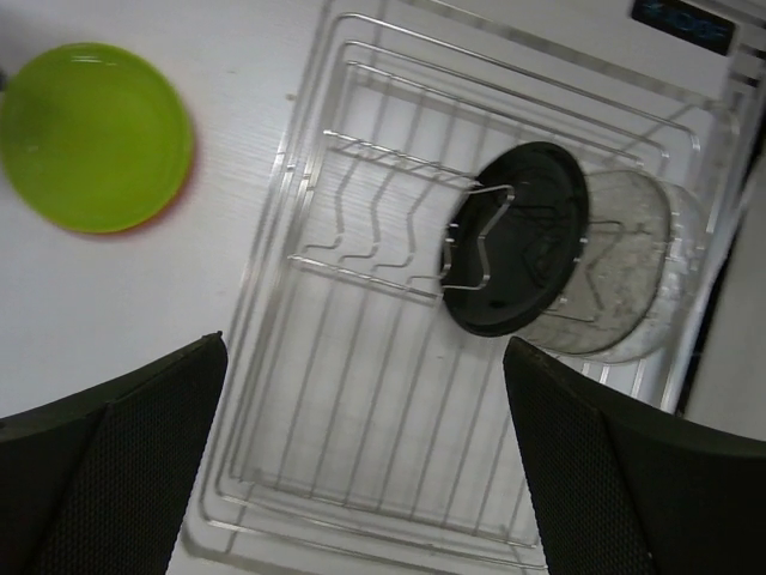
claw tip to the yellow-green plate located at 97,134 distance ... 363 millimetres.
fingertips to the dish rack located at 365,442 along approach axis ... 83 millimetres.
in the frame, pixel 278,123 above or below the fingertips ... Above.
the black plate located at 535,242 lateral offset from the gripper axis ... 111 millimetres to the right.
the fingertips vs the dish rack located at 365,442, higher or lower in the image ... Higher.
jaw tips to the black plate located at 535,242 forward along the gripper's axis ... 154 millimetres.
